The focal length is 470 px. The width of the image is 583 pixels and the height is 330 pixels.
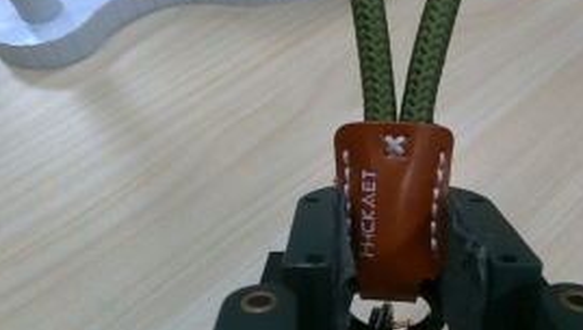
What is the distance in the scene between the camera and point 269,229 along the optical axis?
193mm

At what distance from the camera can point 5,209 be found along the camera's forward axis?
0.208 metres

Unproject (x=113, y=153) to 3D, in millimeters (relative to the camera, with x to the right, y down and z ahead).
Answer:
(-78, -5, 221)

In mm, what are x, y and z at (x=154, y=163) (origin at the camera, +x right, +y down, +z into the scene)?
(-59, 0, 216)

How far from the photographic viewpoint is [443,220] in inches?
3.84

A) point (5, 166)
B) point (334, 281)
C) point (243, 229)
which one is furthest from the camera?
point (5, 166)

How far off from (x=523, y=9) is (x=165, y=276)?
0.235 meters

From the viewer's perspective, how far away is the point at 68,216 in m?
0.204

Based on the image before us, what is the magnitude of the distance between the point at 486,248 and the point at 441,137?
0.096 ft

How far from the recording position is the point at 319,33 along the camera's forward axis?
0.844 feet

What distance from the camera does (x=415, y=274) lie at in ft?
0.310

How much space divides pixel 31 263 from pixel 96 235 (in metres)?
0.025

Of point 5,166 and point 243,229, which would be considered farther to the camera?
point 5,166

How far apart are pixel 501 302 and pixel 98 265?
0.161 metres

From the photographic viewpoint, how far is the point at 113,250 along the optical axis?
19.3cm

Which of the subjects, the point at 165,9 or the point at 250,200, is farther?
the point at 165,9

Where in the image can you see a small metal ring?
(384, 328)

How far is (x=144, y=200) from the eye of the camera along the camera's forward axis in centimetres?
20.5
